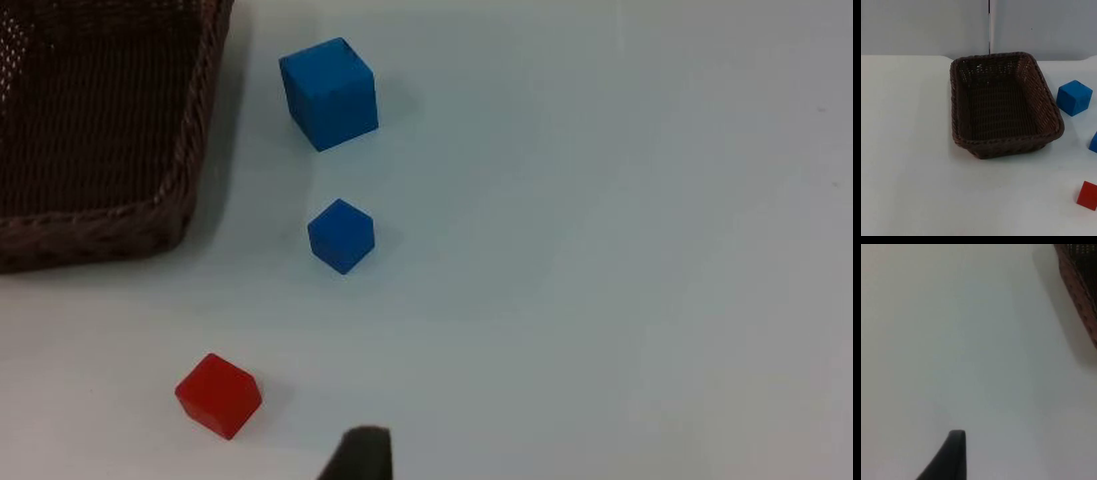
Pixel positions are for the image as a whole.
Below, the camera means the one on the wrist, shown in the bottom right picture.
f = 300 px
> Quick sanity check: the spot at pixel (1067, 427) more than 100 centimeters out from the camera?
no
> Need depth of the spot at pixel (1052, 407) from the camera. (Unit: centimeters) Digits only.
44.4
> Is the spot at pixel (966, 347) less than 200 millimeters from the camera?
no
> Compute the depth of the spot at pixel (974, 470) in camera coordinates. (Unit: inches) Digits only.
15.3
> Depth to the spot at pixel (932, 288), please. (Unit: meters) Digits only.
0.544
